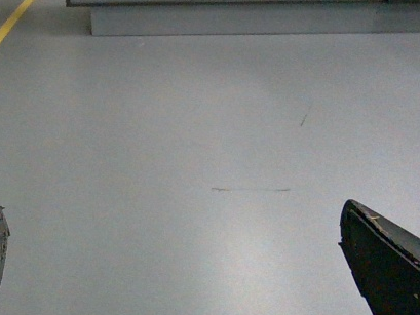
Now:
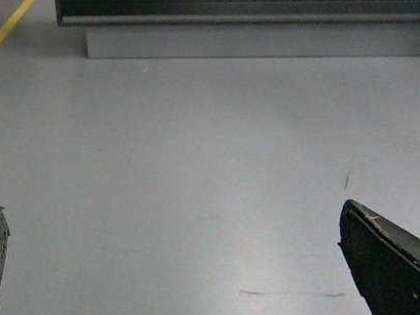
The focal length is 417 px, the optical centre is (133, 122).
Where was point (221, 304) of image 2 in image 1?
[204, 215]
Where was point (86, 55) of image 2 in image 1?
[91, 33]
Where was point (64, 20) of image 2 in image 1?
[71, 1]
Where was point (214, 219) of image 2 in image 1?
[201, 157]
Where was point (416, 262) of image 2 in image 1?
on the gripper
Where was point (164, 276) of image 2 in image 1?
[160, 197]
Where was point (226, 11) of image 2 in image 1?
out of view
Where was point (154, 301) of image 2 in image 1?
[151, 213]
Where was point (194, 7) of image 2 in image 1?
out of view
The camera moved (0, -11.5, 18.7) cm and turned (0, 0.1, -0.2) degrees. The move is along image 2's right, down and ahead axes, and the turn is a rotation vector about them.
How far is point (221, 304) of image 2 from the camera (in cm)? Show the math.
Same point in image 1: (204, 215)
Lens distortion: small
With the camera's turn undone = (204, 215) rotated by (0, -0.1, 0.2) degrees = (203, 215)
Shift in y = 215 - 304 = -89 px
Pixels from centre = 215 - 122 = 93 px
Depth = (focal length · move down - pixels from centre · move ahead) / shift = (417 · (-11.5) - 93 · 18.7) / (-89) = (-4795.5 - 1739.1) / (-89) = -6534.6 / (-89) = 73.4 cm
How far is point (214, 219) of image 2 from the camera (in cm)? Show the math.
Same point in image 1: (201, 157)
Lens distortion: small
With the camera's turn undone = (201, 157) rotated by (0, -0.1, 0.2) degrees = (200, 157)
Shift in y = 157 - 219 = -62 px
Pixels from centre = 157 - 122 = 35 px
Depth = (focal length · move down - pixels from centre · move ahead) / shift = (417 · (-11.5) - 35 · 18.7) / (-62) = (-4795.5 - 654.5) / (-62) = -5450 / (-62) = 87.9 cm
